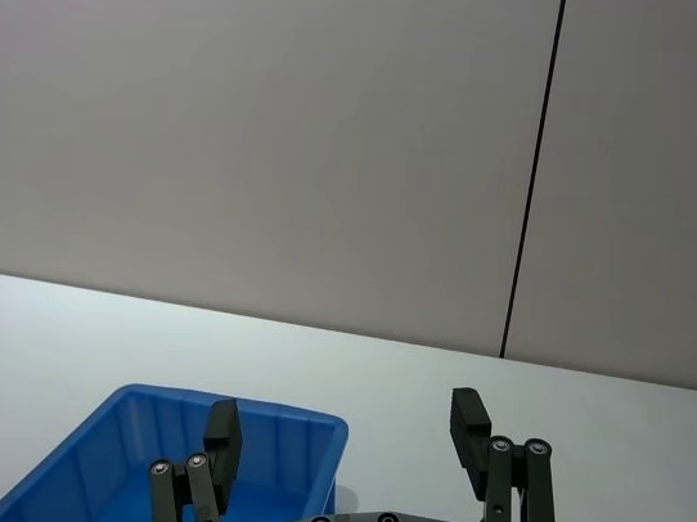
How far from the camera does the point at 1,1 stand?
0.590 meters

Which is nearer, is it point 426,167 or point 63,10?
point 426,167

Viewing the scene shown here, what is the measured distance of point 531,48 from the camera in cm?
46.4

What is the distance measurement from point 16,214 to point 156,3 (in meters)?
0.368

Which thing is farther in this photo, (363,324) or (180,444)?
(363,324)

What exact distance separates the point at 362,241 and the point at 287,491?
285 millimetres

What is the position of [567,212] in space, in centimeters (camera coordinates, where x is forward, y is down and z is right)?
(50.0, -4.7, 21.3)

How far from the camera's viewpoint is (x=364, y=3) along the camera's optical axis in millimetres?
492

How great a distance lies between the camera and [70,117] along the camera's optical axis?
2.023 feet

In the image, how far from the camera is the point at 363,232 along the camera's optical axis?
0.568m

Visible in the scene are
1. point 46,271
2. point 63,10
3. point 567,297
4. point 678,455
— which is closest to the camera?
point 678,455

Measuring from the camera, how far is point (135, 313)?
2.090 ft

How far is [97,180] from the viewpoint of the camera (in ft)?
2.100

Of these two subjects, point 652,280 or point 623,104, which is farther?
point 652,280

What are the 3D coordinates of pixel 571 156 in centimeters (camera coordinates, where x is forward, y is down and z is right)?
(48.3, -9.8, 20.9)

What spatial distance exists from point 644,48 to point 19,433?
634 mm

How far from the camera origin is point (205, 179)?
59.8 centimetres

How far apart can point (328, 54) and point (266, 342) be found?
31.8 centimetres

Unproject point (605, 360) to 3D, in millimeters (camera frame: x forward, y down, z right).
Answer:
(540, 106, 272)

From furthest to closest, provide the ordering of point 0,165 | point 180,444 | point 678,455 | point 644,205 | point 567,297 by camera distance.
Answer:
point 0,165, point 567,297, point 644,205, point 678,455, point 180,444

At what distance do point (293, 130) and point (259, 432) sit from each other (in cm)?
32.6

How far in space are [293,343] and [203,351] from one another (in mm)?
101

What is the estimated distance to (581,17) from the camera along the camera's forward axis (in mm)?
445
